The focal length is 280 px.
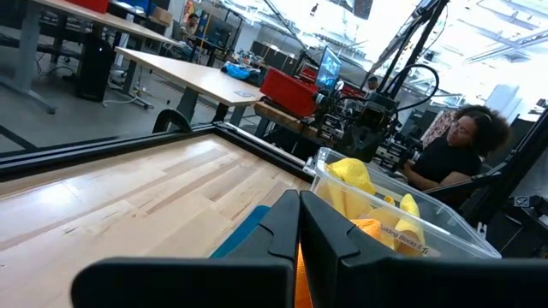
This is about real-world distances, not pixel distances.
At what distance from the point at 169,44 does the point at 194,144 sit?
131.80 inches

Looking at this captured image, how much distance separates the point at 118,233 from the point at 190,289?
1.147ft

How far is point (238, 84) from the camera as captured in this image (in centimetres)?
246.5

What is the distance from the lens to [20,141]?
1.845 metres

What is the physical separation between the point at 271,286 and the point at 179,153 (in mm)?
596

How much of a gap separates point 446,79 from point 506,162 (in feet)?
16.073

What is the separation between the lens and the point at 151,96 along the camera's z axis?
4009mm

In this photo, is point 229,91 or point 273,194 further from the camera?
point 229,91

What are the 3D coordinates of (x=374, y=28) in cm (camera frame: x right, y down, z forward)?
(164.6, -212.9, 459.1)

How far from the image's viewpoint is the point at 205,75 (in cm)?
208.6

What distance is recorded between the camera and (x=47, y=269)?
0.839 feet

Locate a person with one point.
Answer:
[454,149]

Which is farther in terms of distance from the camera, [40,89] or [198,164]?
[40,89]

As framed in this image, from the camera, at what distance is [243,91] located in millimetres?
2155

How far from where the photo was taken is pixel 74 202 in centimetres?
34.2

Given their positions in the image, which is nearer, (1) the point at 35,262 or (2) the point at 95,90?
(1) the point at 35,262

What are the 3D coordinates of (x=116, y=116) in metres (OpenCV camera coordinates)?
(-1.690, -0.418, 2.912)

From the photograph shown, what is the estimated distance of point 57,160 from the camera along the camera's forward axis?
381 millimetres
